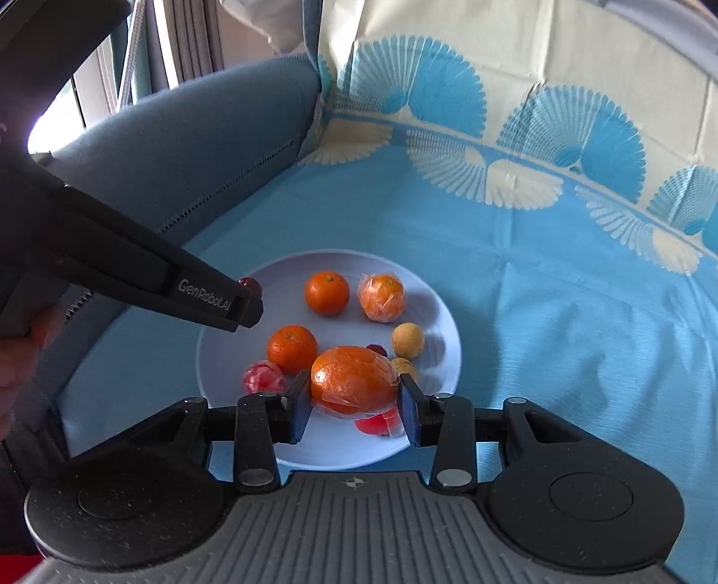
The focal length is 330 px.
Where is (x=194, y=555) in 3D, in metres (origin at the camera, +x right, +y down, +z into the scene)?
(-0.024, 0.038, 0.035)

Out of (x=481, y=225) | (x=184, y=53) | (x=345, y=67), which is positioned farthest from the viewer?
(x=184, y=53)

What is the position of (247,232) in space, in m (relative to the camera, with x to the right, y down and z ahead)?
(-0.118, -0.074, 0.344)

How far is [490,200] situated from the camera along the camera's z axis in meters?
0.404

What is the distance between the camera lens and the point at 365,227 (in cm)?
35.9

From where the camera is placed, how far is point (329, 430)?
20.4 cm

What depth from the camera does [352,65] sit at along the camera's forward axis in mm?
453

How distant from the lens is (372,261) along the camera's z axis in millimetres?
290

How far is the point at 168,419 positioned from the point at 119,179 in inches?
11.34

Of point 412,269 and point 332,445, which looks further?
point 412,269

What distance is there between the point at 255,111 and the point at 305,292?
0.292 metres

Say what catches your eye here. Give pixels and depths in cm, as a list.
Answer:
- plastic-wrapped orange [352,380]: 12.1 cm

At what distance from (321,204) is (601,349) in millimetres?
340

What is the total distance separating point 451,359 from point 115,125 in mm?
399

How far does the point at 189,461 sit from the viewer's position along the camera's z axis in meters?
0.059

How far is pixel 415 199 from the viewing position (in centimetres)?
40.4

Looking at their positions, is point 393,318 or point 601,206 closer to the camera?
point 393,318

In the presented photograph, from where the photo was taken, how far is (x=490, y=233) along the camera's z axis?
357 millimetres
